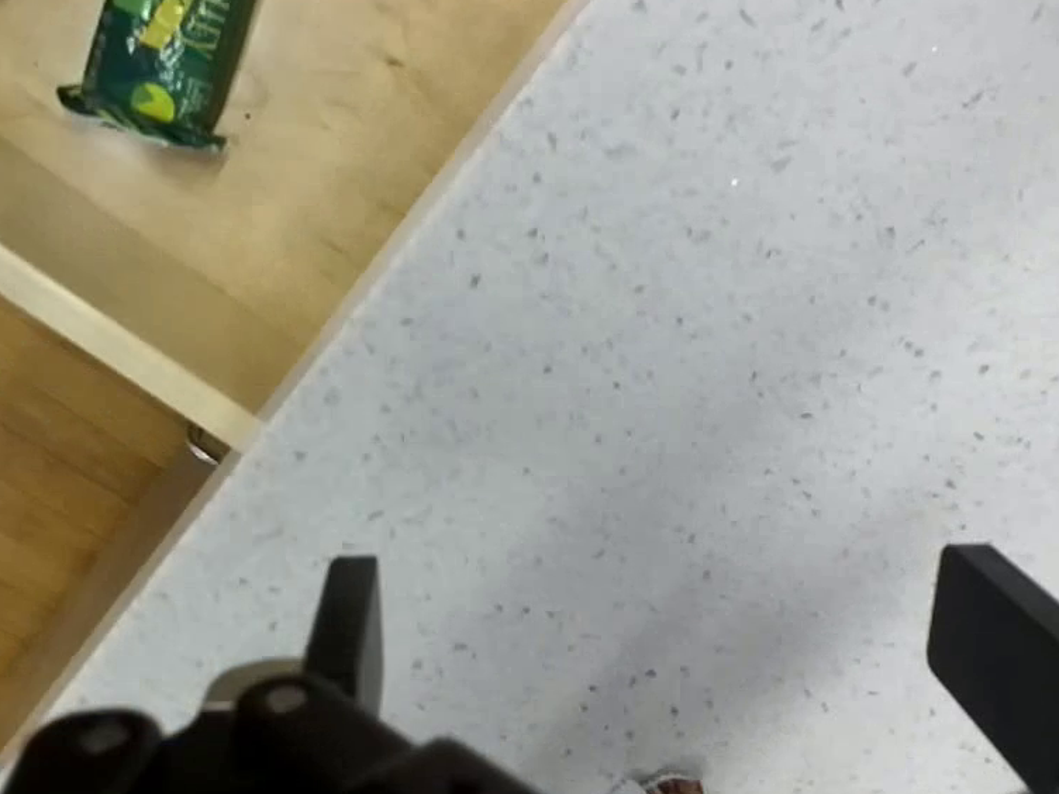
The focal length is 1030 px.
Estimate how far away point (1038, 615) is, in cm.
13.1
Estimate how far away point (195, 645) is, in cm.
26.3
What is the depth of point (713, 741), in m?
0.284
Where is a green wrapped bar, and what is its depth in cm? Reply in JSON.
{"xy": [171, 52], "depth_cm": 32.7}
